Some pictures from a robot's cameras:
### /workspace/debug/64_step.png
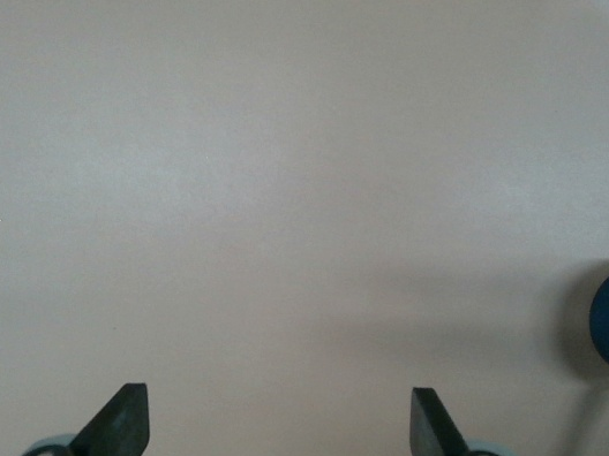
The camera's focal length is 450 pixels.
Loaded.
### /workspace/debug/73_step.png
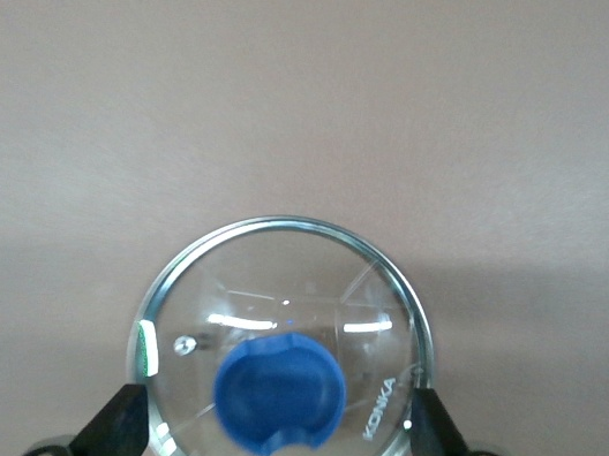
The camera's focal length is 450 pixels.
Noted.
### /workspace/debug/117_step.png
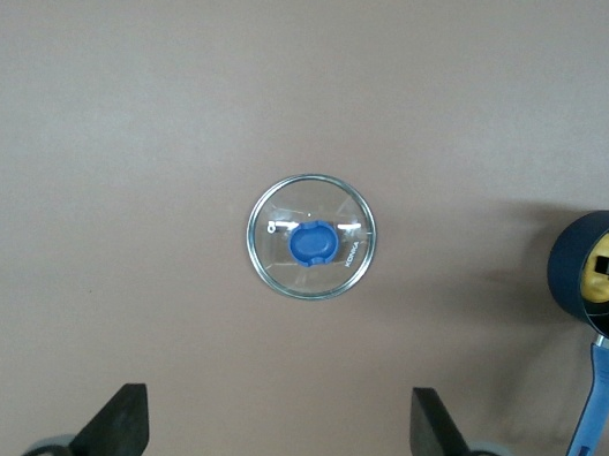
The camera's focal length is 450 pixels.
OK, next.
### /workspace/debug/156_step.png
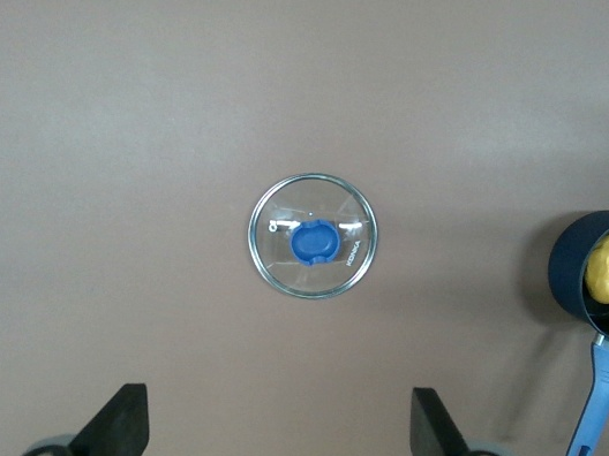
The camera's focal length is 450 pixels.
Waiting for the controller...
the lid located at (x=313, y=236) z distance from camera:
563 mm
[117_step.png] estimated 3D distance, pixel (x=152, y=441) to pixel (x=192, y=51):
551 mm
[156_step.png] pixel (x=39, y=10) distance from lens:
572 mm
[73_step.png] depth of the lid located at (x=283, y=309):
259 mm
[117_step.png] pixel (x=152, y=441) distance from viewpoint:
644 mm
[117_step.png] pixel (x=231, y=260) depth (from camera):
614 mm
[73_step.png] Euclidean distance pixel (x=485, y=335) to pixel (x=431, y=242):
64 mm
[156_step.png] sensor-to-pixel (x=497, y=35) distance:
585 mm
